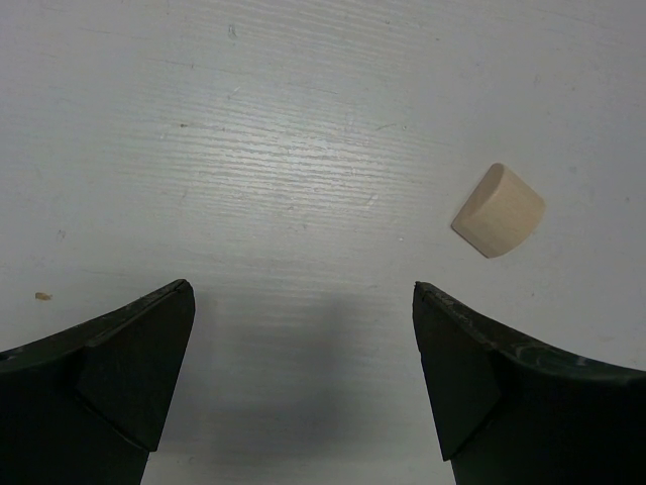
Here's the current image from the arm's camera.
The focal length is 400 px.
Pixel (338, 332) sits 20.2 cm from the camera.
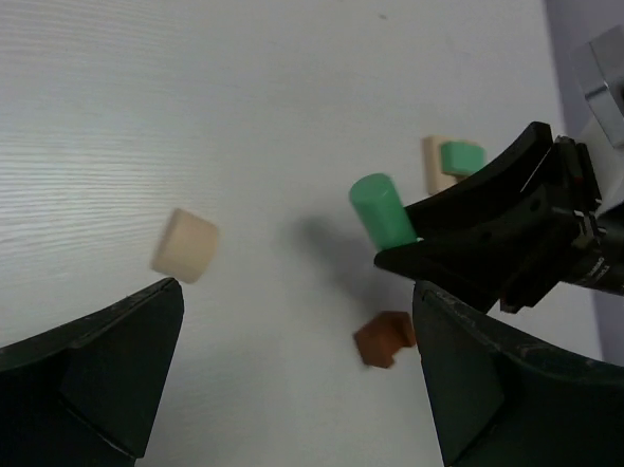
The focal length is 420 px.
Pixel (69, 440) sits 8.0 cm from the camera.
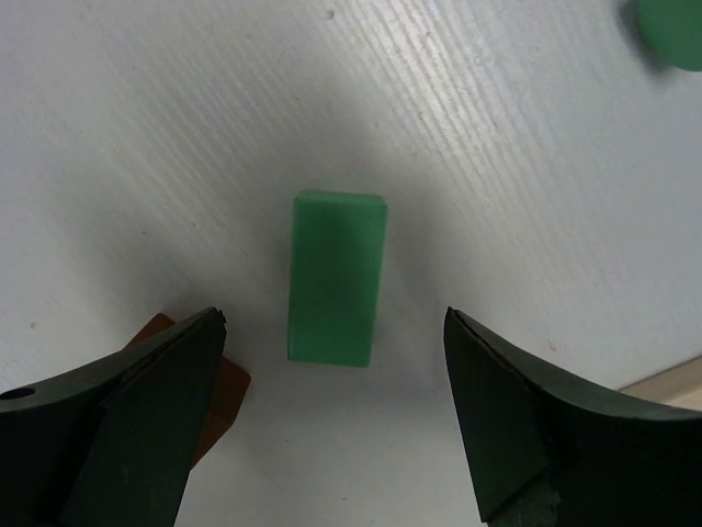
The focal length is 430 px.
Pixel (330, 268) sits 14.0 cm from the camera.
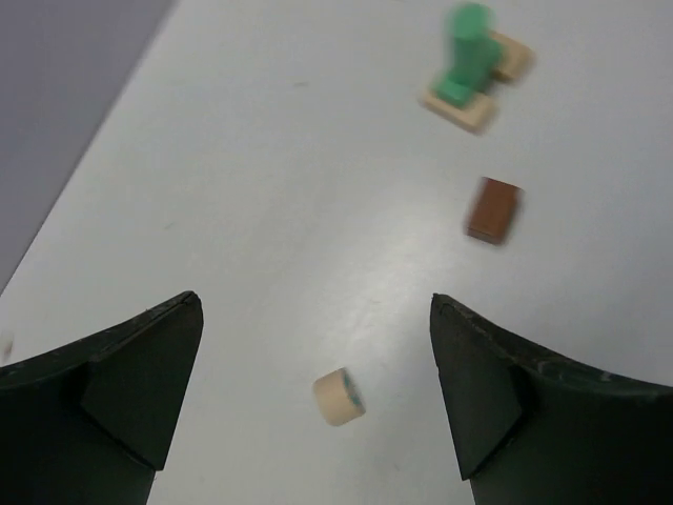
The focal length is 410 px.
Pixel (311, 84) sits 42.2 cm from the camera.
